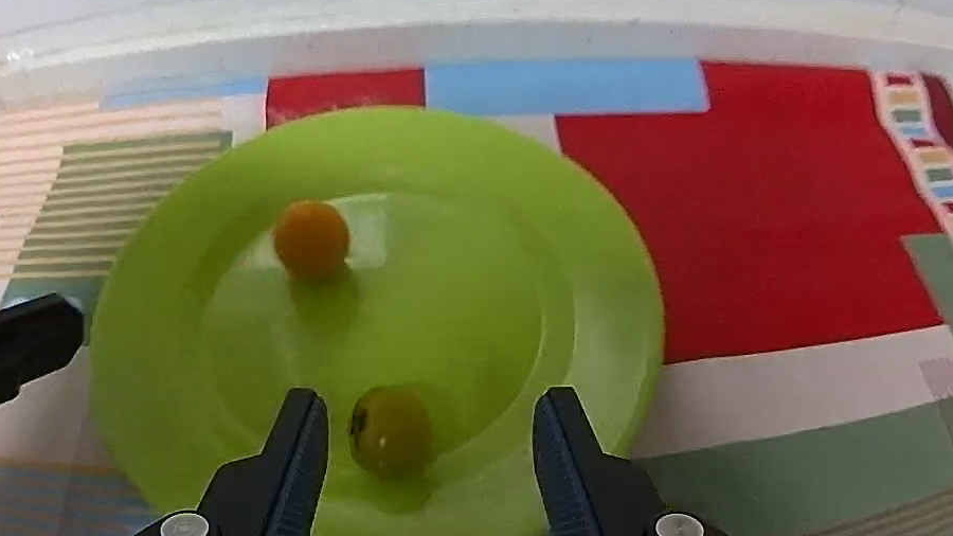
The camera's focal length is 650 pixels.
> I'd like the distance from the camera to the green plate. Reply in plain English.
The range from the camera to the green plate is 25.8 centimetres.
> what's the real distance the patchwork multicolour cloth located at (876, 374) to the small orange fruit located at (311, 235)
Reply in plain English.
Straight-line distance, the patchwork multicolour cloth located at (876, 374) to the small orange fruit located at (311, 235): 24.0 centimetres.
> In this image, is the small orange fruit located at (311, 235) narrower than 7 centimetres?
Yes.
